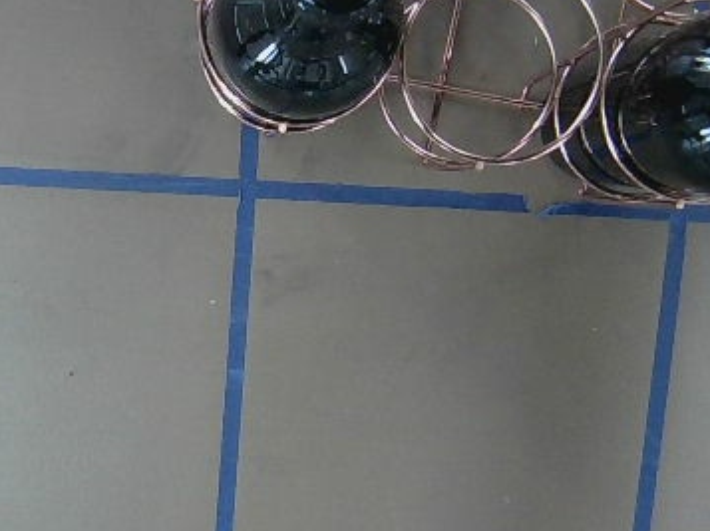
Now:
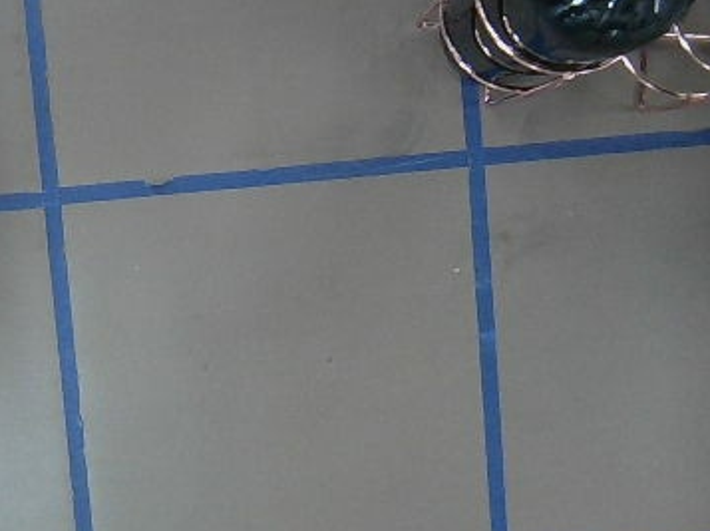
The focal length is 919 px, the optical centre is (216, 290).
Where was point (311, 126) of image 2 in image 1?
[81, 131]
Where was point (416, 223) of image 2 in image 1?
[177, 247]
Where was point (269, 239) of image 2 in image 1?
[24, 241]
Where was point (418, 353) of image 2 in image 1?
[163, 379]
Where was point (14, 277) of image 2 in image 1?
out of view
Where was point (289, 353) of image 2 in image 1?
[31, 360]
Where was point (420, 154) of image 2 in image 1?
[190, 176]
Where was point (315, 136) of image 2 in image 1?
[84, 142]
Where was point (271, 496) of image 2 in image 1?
out of view
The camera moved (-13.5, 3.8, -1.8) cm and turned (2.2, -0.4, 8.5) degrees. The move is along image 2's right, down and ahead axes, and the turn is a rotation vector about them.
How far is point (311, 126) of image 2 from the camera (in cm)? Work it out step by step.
Same point in image 1: (81, 131)
Lens distortion: small
Without the rotation = (81, 131) rotated by (-2.2, 0.4, -8.5) degrees = (69, 188)
Parallax in x = 69 - 311 = -242 px
Pixels from centre = 69 - 216 = -147 px
Depth = (focal length · move right - pixels from centre · move ahead) / parallax = (919 · (-13.5) - (-147) · (-1.8)) / (-242) = (-12406.5 - 264.6) / (-242) = -12671.1 / (-242) = 52.4 cm
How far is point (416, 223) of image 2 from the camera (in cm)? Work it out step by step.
Same point in image 1: (177, 247)
Lens distortion: small
Without the rotation = (177, 247) rotated by (-2.2, 0.4, -8.5) degrees = (180, 288)
Parallax in x = 180 - 416 = -236 px
Pixels from centre = 180 - 216 = -36 px
Depth = (focal length · move right - pixels from centre · move ahead) / parallax = (919 · (-13.5) - (-36) · (-1.8)) / (-236) = (-12406.5 - 64.8) / (-236) = -12471.3 / (-236) = 52.8 cm
